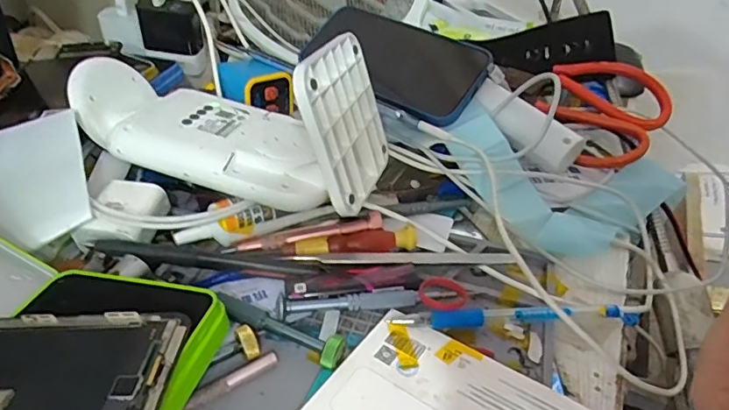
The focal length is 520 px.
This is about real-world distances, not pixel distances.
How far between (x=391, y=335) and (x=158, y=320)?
124 millimetres

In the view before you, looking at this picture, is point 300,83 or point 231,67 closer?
point 300,83

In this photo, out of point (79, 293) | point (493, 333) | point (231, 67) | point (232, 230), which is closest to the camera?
point (79, 293)

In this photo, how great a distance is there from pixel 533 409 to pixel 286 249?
0.17 meters

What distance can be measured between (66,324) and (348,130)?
0.613ft

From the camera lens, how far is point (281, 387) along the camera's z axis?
268 mm

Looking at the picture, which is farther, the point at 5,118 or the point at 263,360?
the point at 5,118

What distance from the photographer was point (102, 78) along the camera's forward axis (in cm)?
37.5

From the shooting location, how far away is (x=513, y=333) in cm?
29.8

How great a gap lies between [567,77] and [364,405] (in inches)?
13.84

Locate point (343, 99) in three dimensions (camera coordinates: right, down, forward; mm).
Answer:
(-14, -67, 327)

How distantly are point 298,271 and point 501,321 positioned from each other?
0.13 m

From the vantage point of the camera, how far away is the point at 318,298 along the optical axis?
0.30 meters

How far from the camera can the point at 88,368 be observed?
21.8 centimetres

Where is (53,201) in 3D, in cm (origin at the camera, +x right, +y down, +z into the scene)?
(-19.1, -0.2, 31.9)

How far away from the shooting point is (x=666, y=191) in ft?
1.31

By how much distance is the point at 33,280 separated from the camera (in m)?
0.29

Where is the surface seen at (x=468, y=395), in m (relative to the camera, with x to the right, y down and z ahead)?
(0.052, 0.096, 0.261)

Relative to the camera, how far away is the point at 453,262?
0.33 metres

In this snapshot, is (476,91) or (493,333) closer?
(493,333)

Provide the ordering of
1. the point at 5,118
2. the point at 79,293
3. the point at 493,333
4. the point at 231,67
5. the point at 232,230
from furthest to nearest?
the point at 231,67 > the point at 5,118 > the point at 232,230 > the point at 493,333 > the point at 79,293

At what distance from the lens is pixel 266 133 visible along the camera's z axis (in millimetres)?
357

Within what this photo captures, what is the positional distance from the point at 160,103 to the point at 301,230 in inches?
5.87
